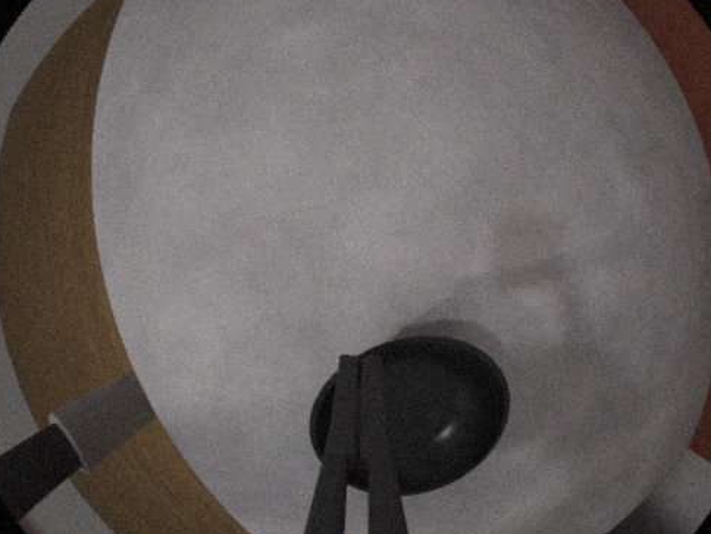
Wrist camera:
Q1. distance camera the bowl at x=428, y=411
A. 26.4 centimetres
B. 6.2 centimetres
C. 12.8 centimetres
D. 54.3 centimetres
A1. C

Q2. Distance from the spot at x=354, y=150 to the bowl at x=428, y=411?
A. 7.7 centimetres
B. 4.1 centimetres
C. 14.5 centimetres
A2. C

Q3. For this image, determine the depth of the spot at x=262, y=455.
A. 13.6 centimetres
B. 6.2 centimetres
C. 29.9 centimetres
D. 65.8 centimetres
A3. A

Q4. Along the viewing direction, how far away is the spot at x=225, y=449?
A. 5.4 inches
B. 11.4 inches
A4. A

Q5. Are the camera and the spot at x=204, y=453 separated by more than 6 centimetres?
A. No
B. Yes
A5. B

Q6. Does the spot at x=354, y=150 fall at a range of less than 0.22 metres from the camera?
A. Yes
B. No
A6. A

